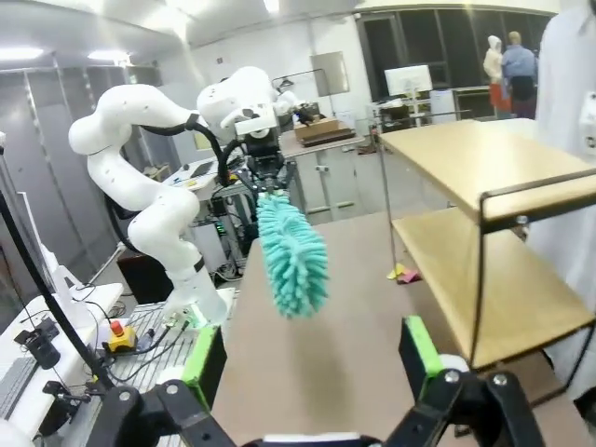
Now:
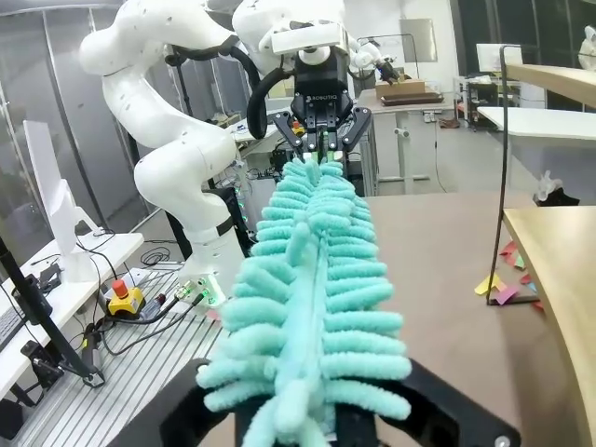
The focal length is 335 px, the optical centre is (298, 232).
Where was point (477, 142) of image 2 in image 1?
[393, 163]
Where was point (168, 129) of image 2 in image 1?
[147, 195]
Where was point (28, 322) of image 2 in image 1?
[40, 368]
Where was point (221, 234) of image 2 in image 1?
[197, 271]
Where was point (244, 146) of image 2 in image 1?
hidden
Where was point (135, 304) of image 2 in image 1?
[131, 339]
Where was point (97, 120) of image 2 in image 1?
[39, 184]
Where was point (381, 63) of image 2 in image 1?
[298, 109]
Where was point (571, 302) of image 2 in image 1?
[431, 263]
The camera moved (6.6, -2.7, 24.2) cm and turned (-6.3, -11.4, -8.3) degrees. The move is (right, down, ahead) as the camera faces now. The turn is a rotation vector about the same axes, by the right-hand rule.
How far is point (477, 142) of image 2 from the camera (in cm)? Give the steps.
Same point in image 1: (393, 163)
Lens distortion: too large to triangulate
Depth by eye ≈ 372.7 cm
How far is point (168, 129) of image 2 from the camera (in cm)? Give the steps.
Same point in image 1: (147, 195)
Lens distortion: too large to triangulate
Depth by eye ≈ 65.4 cm
